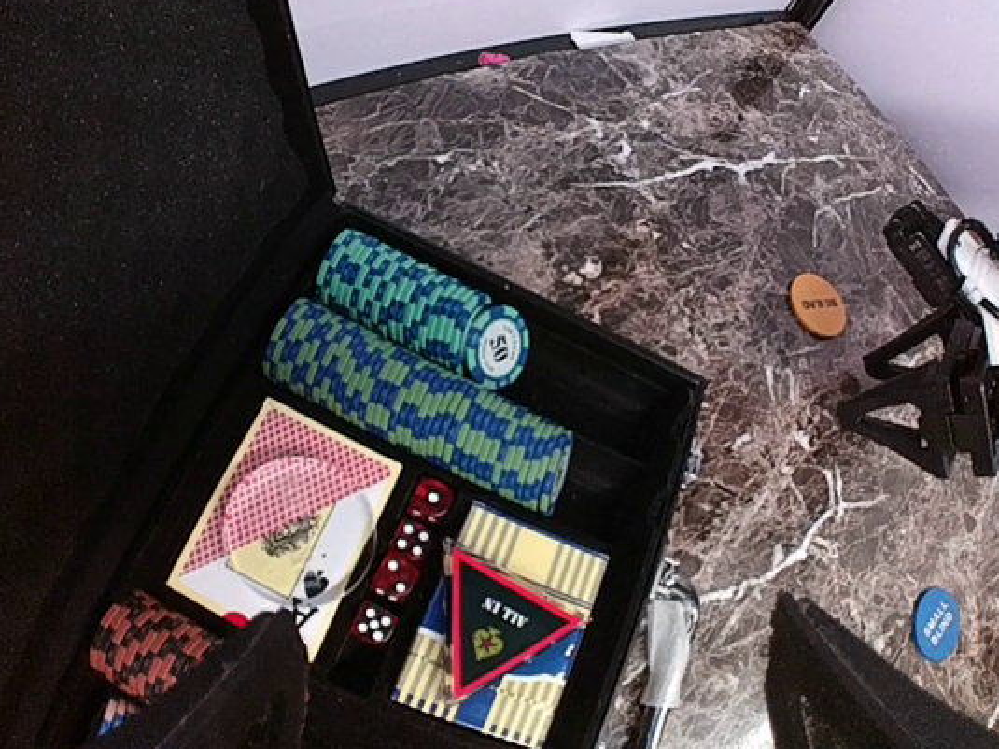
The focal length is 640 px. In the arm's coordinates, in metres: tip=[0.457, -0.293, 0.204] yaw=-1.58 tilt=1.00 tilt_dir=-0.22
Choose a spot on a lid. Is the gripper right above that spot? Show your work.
Lid: at (133, 155)
Going straight down, the gripper lands at: (410, 652)
Offset right in the image ≈ -0.118 m
Offset up in the image ≈ 0.137 m
Image right, in the arm's axes = (cos(yaw), sin(yaw)) = (cos(-1.58), sin(-1.58)) = (-0.009, -1.000)
Image up, in the arm's axes = (-sin(yaw), cos(yaw)) = (1.000, -0.009)
Move = offset right × image right + offset up × image up = -0.118 × (-0.009, -1.000) + 0.137 × (1.000, -0.009) = (0.138, 0.117) m
Target = tip + move = (0.457, -0.293) + (0.138, 0.117) = (0.595, -0.176) m
Distance to move = √(0.138² + 0.117²) = 0.181 m
Lined up (within 0.02 m)? 0.181 ≥ 0.02, so no
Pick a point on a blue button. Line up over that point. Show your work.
Blue button: at (938, 613)
Going straight down, the gripper lands at: (410, 652)
Offset right in the image ≈ 0.331 m
Offset up in the image ≈ -0.005 m, ignoring height (the point only appears above the landing spot because of the viewpoint)
Image right, in the arm's axes = (cos(yaw), sin(yaw)) = (cos(-1.58), sin(-1.58)) = (-0.009, -1.000)
Image up, in the arm's axes = (-sin(yaw), cos(yaw)) = (1.000, -0.009)
Move = offset right × image right + offset up × image up = 0.331 × (-0.009, -1.000) + (-0.005) × (1.000, -0.009) = (-0.008, -0.331) m
Target = tip + move = (0.457, -0.293) + (-0.008, -0.331) = (0.449, -0.624) m
Distance to move = √((-0.008)² + (-0.331)²) = 0.331 m
Lined up before the move (within 0.02 m)? 0.331 ≥ 0.02, so no
